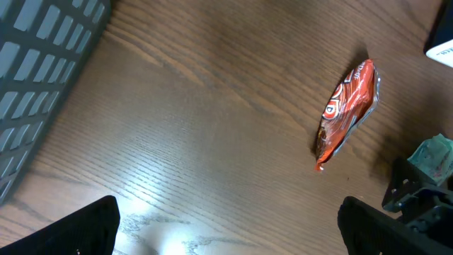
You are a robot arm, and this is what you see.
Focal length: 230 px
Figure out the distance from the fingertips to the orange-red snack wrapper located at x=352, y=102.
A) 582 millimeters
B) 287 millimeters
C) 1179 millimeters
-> B) 287 millimeters
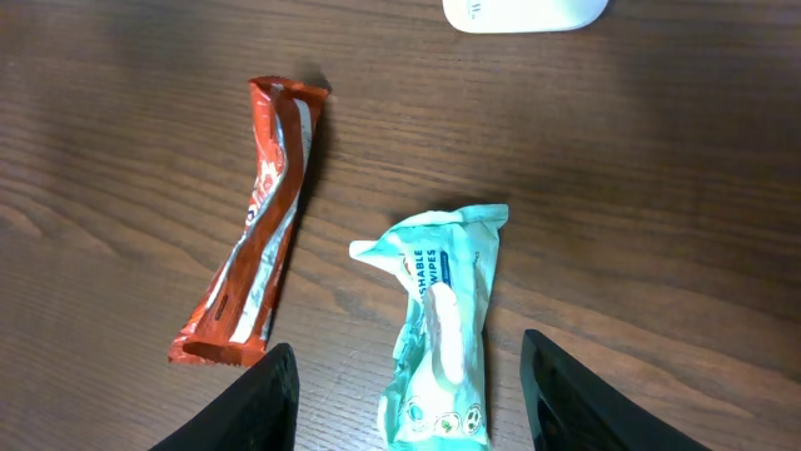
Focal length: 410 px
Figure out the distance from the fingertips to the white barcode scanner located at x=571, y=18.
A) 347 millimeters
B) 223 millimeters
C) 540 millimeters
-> B) 223 millimeters
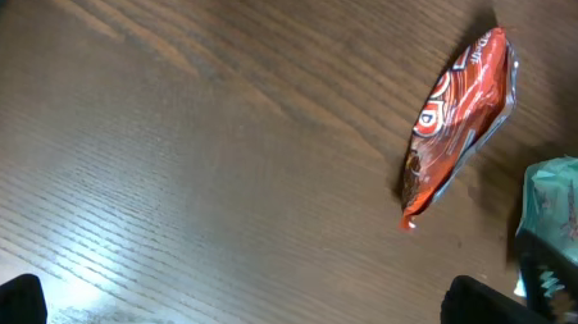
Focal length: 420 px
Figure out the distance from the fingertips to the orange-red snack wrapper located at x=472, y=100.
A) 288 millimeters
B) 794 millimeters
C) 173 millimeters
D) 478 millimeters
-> A) 288 millimeters
